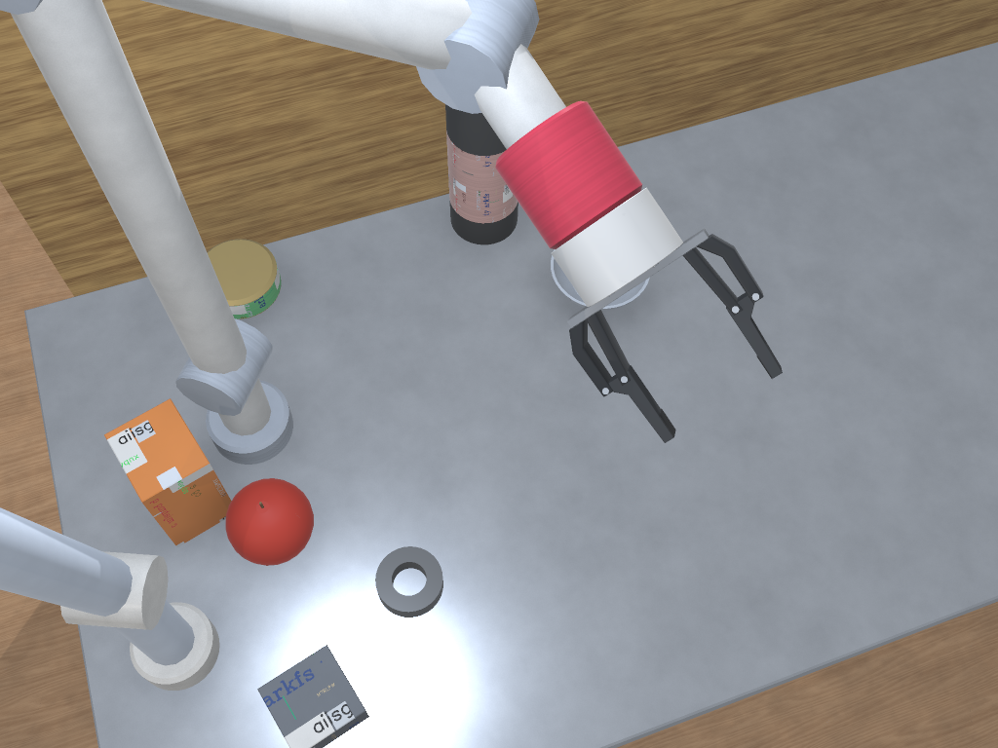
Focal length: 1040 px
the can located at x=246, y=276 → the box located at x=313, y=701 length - 45 centimetres.
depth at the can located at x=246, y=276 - 109 centimetres.
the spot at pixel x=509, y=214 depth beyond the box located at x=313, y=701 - 24 centimetres.
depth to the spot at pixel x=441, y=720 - 92 centimetres.
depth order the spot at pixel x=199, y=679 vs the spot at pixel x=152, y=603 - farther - The spot at pixel x=199, y=679.
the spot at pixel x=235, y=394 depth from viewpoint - 90 centimetres.
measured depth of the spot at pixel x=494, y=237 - 115 centimetres.
